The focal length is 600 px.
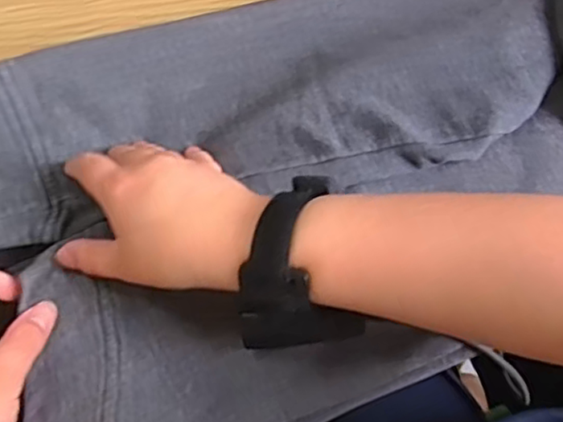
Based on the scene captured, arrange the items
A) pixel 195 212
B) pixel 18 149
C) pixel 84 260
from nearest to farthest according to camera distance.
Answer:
pixel 195 212
pixel 84 260
pixel 18 149

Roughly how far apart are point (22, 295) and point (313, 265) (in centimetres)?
17.6

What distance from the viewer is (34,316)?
1.224ft

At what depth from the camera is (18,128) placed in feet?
1.421

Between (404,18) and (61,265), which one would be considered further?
(404,18)

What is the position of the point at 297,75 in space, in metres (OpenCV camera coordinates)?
(0.013, -0.101, 0.441)

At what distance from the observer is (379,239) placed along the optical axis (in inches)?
11.11

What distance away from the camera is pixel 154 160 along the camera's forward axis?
35.9 cm

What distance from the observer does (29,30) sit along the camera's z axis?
522 millimetres

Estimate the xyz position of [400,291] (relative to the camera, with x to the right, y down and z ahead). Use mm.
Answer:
(56, 36, 283)

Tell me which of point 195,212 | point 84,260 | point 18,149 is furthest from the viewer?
point 18,149

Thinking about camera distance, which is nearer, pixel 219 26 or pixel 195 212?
pixel 195 212

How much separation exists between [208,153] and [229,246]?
13.3cm

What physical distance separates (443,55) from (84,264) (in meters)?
0.270

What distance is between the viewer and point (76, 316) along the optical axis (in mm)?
388

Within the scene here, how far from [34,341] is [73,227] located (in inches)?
2.79

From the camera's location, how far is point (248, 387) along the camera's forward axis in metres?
0.374

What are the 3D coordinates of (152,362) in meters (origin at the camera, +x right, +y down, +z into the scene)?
(-0.071, 0.084, 0.387)

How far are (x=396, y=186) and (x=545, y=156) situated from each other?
109mm

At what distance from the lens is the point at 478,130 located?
1.299 ft

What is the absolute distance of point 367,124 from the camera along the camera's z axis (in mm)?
412

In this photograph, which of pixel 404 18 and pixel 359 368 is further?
pixel 404 18

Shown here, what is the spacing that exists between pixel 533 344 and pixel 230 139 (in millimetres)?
241
